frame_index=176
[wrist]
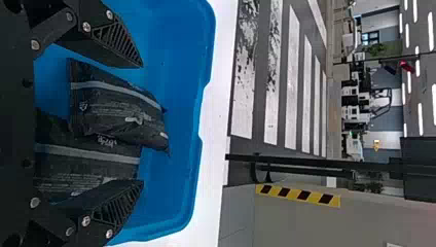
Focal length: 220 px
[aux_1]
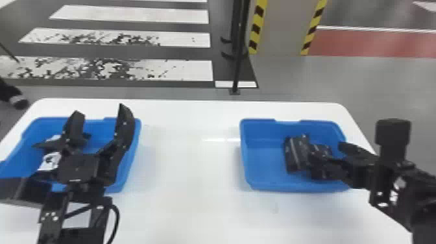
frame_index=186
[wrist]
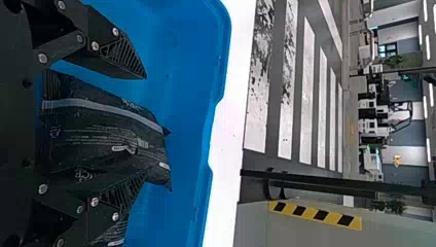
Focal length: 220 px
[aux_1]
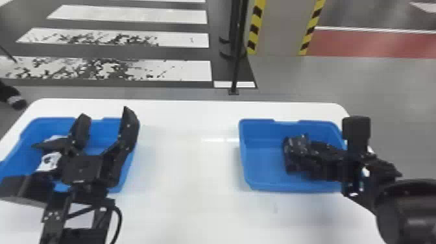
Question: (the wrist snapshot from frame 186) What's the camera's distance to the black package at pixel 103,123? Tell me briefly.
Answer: Looks like 180 mm.

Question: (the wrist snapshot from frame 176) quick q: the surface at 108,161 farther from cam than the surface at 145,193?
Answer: no

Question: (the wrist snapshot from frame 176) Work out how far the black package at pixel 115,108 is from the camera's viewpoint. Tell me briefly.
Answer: About 230 mm.

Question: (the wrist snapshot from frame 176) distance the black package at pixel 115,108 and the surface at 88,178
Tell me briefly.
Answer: It's about 78 mm.

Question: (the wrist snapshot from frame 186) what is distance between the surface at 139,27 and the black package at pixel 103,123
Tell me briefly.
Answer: It comes to 145 mm.

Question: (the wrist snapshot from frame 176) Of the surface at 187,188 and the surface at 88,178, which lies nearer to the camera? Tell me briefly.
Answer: The surface at 88,178 is closest.

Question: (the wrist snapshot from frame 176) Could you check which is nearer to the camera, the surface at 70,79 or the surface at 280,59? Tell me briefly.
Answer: The surface at 70,79 is in front.

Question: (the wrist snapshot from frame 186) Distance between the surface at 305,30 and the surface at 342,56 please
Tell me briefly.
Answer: That's roughly 2855 mm.

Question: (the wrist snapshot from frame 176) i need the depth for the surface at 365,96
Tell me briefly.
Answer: It's roughly 6770 mm from the lens.

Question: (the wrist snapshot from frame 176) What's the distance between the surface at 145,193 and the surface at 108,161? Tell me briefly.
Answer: They're about 88 mm apart.

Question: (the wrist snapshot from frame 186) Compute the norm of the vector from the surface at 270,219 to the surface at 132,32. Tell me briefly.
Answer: Roughly 2206 mm.

